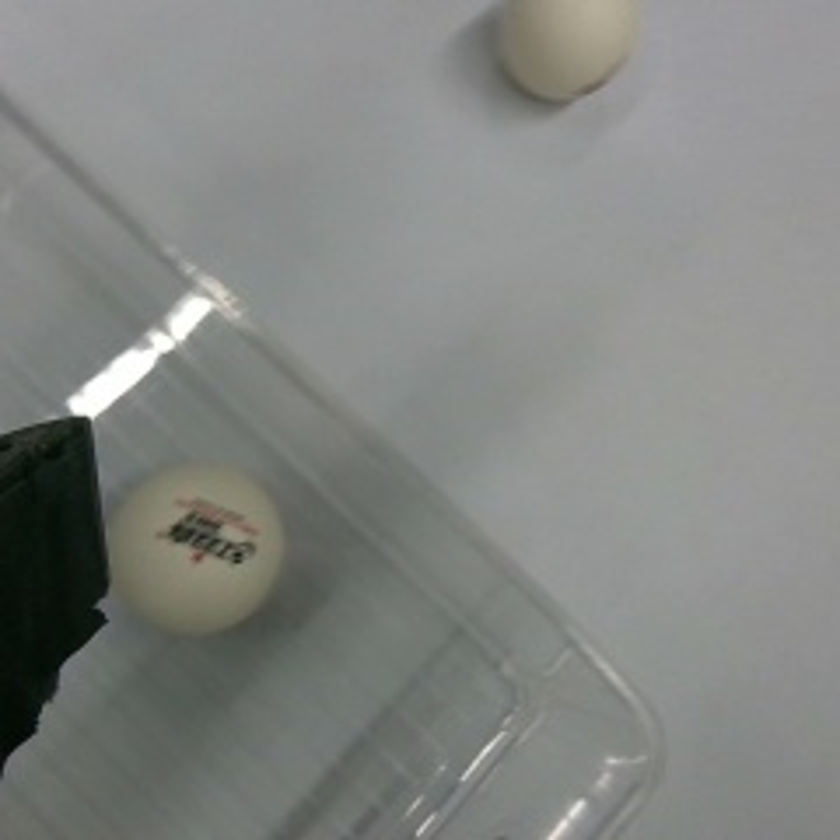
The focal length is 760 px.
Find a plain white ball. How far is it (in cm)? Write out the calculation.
Position in the image: (197, 523)
Endpoints: (196, 467), (196, 631)
Apparent span = 631 - 467 = 164 px
True span ≈ 3.6 cm
Depth = focal length · true span / apparent span = 760 · 3.6 / 164 = 16.7 cm
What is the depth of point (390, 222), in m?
0.23
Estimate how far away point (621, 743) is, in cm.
20.9
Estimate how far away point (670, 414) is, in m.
0.23
